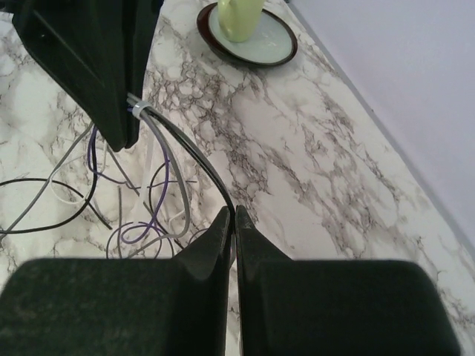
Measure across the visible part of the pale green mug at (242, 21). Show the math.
True size ~ 7.3 cm
Edges: (219, 21), (258, 21)
Apparent size = 258 - 219 = 39 px
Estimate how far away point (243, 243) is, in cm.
9.6
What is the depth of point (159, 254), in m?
0.34
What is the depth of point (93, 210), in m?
0.34
